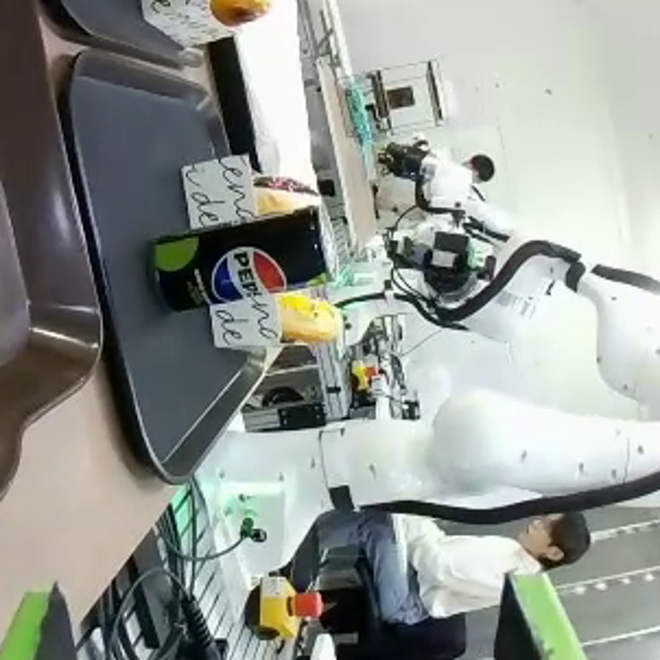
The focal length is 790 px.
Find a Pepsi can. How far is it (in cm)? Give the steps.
Location: (274, 254)
Edges: (233, 224), (248, 296)
Size in pixels = √((248 − 233)² + (296 − 224)²) = 74 px
Physical size ≈ 4.7 cm
Distance from the camera = focal length × physical size / size in pixels = 790 × 4.7 / 74 = 50.2 cm
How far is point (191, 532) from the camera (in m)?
0.88
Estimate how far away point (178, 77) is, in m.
0.62
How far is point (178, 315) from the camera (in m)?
0.53
